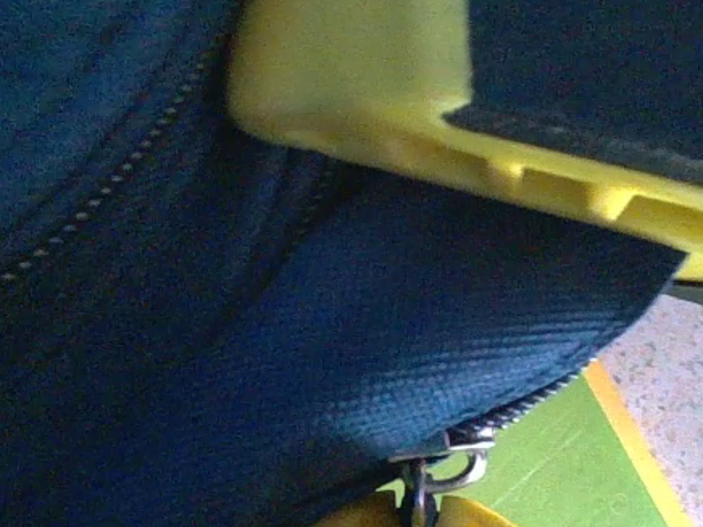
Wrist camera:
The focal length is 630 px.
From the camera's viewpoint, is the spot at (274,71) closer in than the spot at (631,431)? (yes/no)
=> yes
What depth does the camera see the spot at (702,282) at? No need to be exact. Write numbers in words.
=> eight centimetres
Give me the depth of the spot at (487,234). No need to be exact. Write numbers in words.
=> seven centimetres
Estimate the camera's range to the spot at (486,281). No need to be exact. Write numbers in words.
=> seven centimetres
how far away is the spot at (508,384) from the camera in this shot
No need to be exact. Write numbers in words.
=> seven centimetres
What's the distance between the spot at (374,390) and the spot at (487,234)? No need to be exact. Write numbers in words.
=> two centimetres
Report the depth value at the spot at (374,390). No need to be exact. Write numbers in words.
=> seven centimetres
